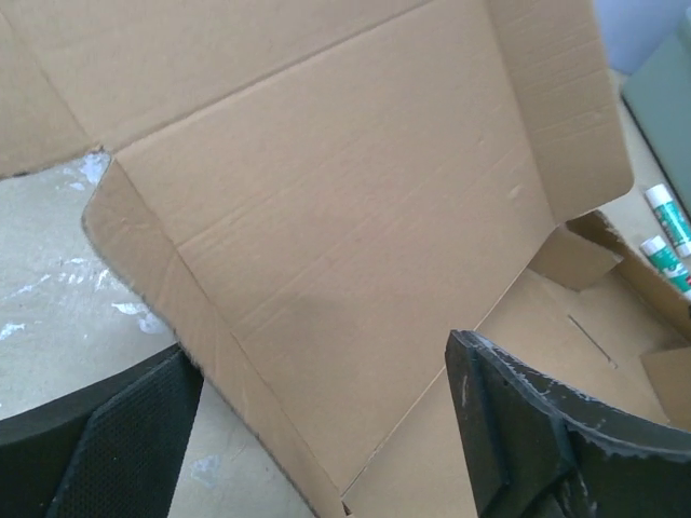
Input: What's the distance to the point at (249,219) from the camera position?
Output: 8 inches
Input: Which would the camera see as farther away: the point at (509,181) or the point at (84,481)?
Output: the point at (509,181)
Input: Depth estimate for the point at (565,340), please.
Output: 15 inches
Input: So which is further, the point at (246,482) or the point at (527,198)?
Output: the point at (527,198)
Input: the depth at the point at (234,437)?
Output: 11 inches
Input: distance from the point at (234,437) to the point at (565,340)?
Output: 11 inches
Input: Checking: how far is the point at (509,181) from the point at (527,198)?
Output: 1 inch
